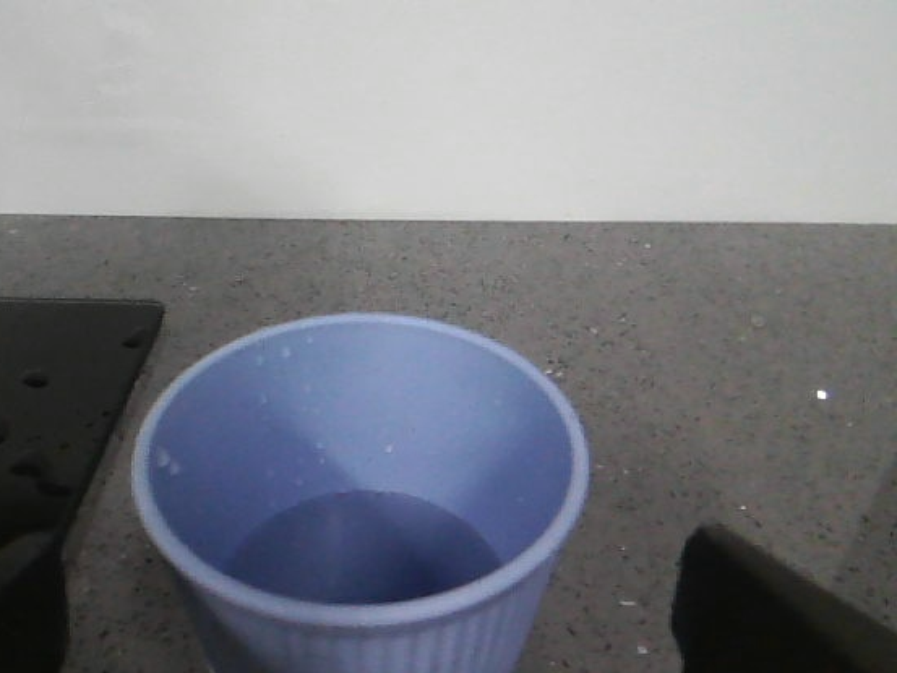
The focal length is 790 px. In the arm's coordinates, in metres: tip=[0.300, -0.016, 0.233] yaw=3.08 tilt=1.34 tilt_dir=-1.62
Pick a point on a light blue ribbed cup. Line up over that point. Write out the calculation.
Light blue ribbed cup: pixel (347, 404)
Going straight down, the gripper lands at: (391, 629)
Gap right in the picture ≈ -0.010 m
Gap up in the picture ≈ 0.077 m
Picture right, in the arm's axes = (cos(yaw), sin(yaw)) = (cos(3.08), sin(3.08)) = (-0.998, 0.062)
Picture up, in the arm's axes = (-sin(yaw), cos(yaw)) = (-0.062, -0.998)
Move = gap right × picture right + gap up × picture up = -0.010 × (-0.998, 0.062) + 0.077 × (-0.062, -0.998) = (0.005, -0.077) m
Target = tip + move = (0.300, -0.016) + (0.005, -0.077) = (0.305, -0.093) m
Distance to move = √(0.005² + (-0.077)²) = 0.077 m
Lined up already (within 0.02 m)? 0.077 ≥ 0.02, so no
